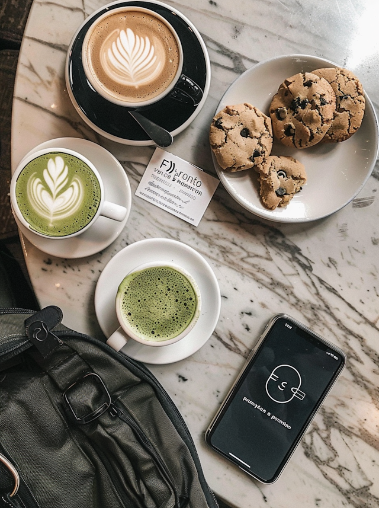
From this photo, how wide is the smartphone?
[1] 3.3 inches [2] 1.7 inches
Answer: [1] 3.3 inches
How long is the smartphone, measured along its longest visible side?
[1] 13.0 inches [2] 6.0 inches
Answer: [2] 6.0 inches
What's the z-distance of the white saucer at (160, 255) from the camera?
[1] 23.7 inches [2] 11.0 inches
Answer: [1] 23.7 inches
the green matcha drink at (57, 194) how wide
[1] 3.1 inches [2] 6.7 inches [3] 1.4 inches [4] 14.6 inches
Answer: [1] 3.1 inches
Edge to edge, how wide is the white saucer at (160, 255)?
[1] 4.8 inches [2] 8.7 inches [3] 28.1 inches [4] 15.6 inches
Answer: [1] 4.8 inches
